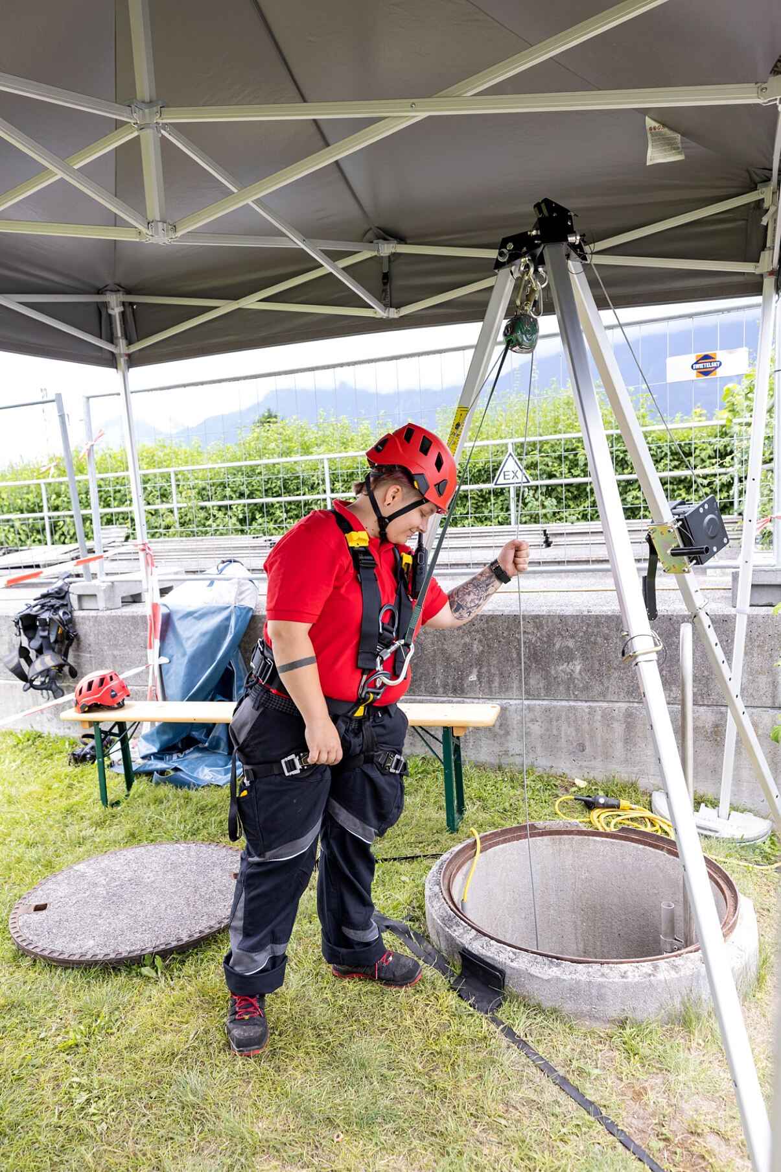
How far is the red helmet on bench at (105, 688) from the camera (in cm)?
462.5
